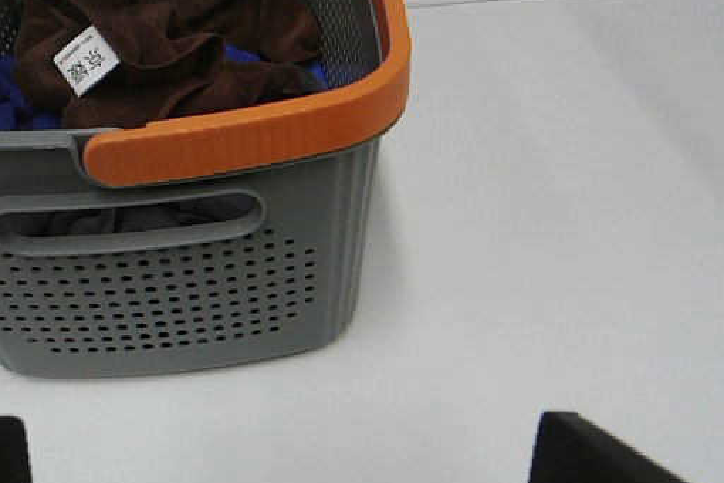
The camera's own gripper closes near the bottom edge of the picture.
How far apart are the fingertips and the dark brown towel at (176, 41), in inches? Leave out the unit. 14.6
